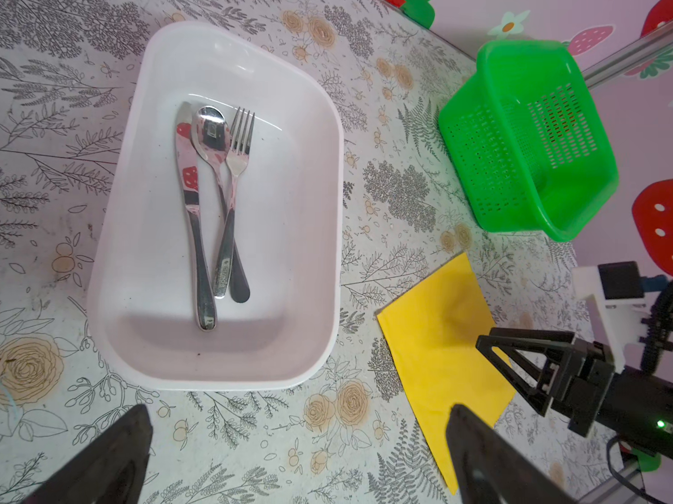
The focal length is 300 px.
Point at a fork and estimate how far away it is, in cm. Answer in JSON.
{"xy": [243, 122], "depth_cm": 30.3}
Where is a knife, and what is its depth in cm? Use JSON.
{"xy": [186, 153], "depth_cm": 26.8}
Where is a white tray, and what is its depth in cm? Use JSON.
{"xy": [267, 346], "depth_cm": 27.0}
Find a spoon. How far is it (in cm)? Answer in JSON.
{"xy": [210, 131], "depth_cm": 28.4}
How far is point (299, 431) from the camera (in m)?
0.269
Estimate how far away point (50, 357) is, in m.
0.198
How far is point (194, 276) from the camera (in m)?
0.251
